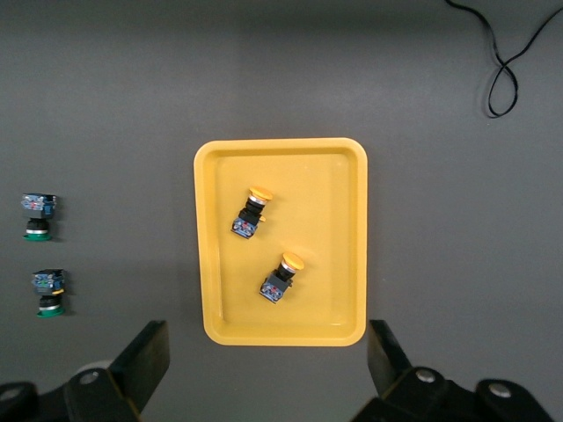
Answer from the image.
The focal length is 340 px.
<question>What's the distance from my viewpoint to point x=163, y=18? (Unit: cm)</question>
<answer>53</answer>
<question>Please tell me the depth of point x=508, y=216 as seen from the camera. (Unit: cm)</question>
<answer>53</answer>
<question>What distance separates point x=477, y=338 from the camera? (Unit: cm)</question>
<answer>57</answer>
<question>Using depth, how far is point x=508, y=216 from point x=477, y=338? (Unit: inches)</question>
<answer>8</answer>
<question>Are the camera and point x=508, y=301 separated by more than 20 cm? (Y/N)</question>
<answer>Y</answer>
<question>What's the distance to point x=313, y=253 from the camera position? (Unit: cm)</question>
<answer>56</answer>
